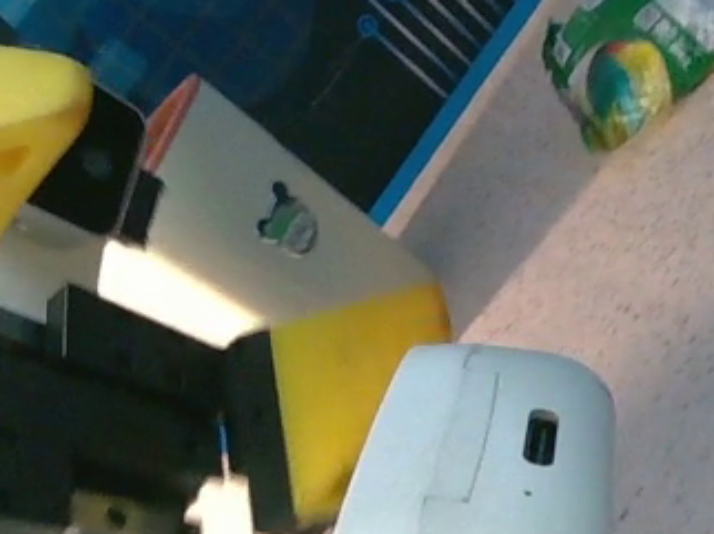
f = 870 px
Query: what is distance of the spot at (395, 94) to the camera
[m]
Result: Approximately 0.769m.
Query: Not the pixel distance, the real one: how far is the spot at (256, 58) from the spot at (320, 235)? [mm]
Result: approx 252mm
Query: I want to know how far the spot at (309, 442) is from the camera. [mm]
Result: I'd say 213mm.
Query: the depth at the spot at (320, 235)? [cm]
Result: It's 52.8cm away.
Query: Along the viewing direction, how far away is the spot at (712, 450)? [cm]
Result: Somewhere near 33.0cm.
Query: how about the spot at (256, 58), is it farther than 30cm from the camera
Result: Yes
